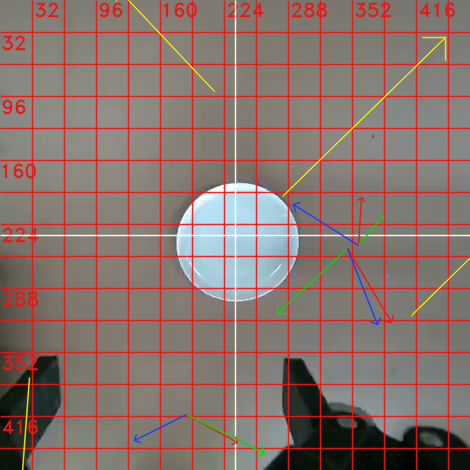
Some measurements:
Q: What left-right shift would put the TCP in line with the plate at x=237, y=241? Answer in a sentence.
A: The left-right offset of the plate at x=237, y=241 with respect to the end effector is 2.7 inches to the right.
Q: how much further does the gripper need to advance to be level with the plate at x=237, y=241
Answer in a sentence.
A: In the pointing direction, the distance still to close between the jaws and the plate at x=237, y=241 is 17.5 inches.
